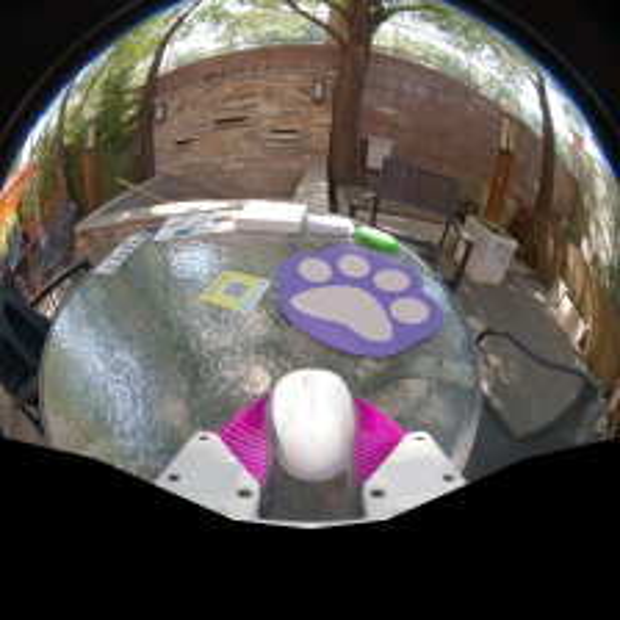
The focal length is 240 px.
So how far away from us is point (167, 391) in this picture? 22.3 cm.
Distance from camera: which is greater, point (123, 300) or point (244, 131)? Point (244, 131).
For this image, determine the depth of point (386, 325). 32.2 cm.
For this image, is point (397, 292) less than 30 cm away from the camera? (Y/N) N.
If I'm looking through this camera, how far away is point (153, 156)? 246.6 cm.
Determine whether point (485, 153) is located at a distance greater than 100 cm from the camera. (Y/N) Y.
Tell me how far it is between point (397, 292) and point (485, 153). 394.1 cm.
